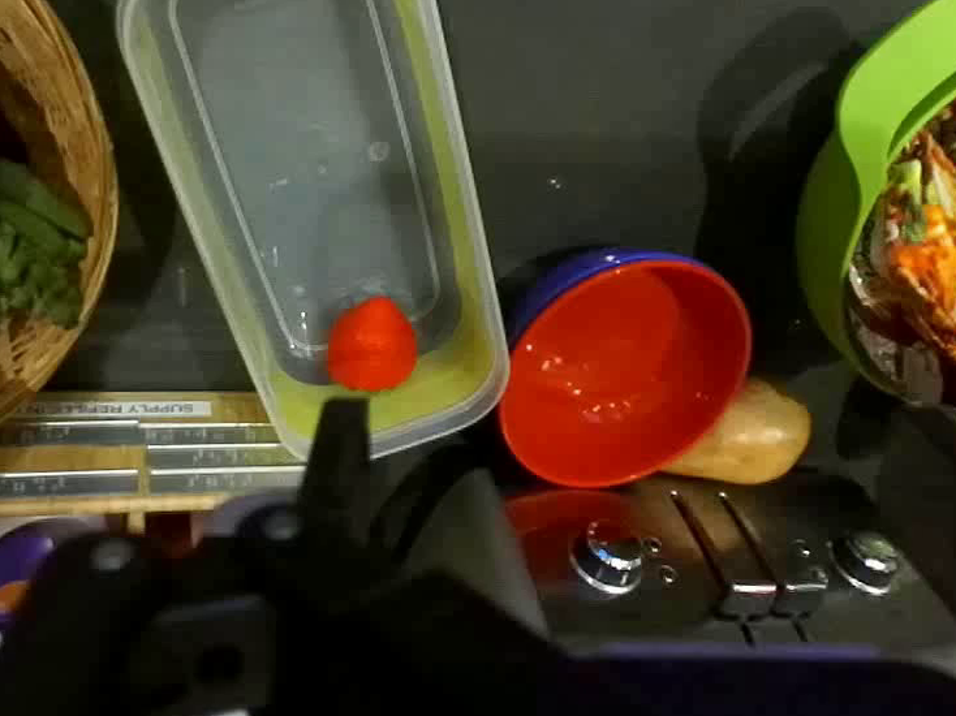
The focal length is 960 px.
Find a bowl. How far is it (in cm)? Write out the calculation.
Position in the image: (629, 357)
Edges: (522, 464), (722, 278)
Size in the image = √((722 − 522)² + (464 − 278)²) = 273 px
True size ≈ 13.9 cm
Distance = focal length × true size / size in the image = 960 × 13.9 / 273 = 48.9 cm
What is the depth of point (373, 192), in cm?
45.5
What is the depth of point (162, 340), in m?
0.485
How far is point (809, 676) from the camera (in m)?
0.094
